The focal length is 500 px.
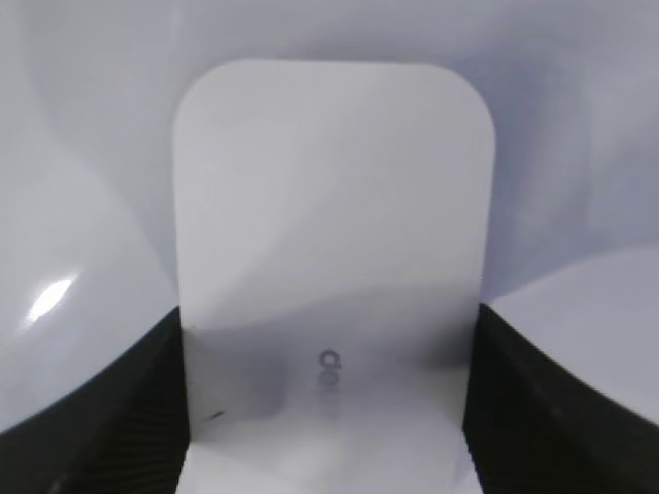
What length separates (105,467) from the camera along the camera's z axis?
0.068 metres

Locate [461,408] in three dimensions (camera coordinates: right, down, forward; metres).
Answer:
(0.028, 0.039, 0.111)

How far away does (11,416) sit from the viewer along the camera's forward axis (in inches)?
6.02

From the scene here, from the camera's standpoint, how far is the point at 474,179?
0.097 m

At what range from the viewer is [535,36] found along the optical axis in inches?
4.76

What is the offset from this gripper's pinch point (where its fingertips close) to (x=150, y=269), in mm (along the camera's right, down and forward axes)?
(-48, -14, 17)

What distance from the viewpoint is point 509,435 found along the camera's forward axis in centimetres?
8.9

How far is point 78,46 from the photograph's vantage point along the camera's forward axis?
118 mm

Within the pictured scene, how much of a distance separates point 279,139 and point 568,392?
0.212ft

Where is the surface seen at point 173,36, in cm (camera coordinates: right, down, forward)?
(-3.7, -4.5, 11.8)

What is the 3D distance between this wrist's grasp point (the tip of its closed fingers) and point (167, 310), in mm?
51

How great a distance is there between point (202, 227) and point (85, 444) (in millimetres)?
42

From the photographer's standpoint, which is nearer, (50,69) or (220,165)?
(220,165)

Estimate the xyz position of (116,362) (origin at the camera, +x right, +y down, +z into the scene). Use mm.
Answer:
(-38, 24, 89)

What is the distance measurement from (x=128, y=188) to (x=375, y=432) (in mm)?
85

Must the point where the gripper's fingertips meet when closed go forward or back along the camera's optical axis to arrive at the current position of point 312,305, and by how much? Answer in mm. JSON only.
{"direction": "back", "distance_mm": 19}

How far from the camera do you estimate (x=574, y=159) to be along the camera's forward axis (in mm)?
132

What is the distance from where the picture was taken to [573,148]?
131mm

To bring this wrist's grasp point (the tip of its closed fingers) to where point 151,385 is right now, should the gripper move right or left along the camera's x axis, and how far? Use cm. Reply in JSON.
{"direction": "left", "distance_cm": 2.9}

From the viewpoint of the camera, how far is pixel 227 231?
9.7cm

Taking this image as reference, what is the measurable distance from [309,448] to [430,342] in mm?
36

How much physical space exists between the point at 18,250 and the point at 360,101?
10.2 cm

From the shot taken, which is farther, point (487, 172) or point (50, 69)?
point (50, 69)

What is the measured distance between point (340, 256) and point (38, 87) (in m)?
0.084

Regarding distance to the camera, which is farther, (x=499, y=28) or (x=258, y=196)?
(x=499, y=28)
